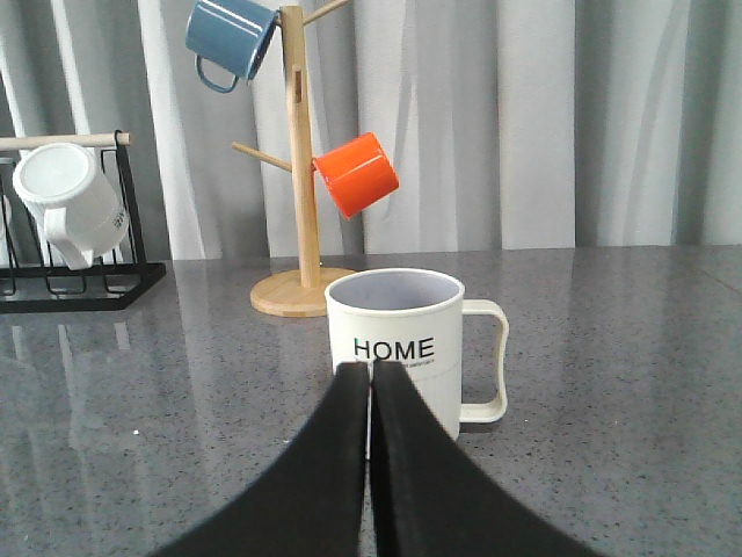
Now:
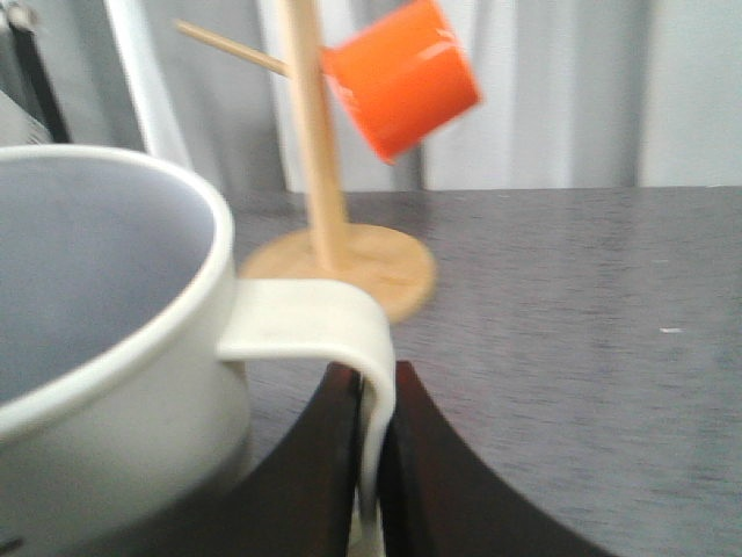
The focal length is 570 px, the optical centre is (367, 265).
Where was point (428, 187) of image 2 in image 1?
[367, 251]
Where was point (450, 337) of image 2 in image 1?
hidden
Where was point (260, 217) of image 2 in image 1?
[251, 269]
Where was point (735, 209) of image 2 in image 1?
[553, 257]
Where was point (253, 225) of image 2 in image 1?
[248, 273]
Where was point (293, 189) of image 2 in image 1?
[271, 255]
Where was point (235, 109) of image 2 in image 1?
[234, 202]
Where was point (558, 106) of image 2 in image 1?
[447, 199]
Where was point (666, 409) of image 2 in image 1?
[499, 333]
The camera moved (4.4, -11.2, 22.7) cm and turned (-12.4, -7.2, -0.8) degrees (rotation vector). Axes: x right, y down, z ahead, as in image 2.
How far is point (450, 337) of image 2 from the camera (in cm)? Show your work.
In image 1: hidden, so can't triangulate
Depth: about 32.7 cm
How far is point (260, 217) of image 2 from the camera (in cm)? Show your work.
In image 1: (251, 269)
Lens distortion: small
Corrected for the turn = (251, 269) rotated by (12.4, 7.2, 0.8) degrees = (323, 144)
Parallax in y = 144 - 217 = -73 px
Pixels from centre = 144 - 265 = -121 px
Depth = (focal length * move down - pixels from centre * move ahead) / parallax = (570 * (-11.2) - (-121) * 22.7) / (-73) = (-6384 - (-2746.7)) / (-73) = -3637.3 / (-73) = 49.8 cm
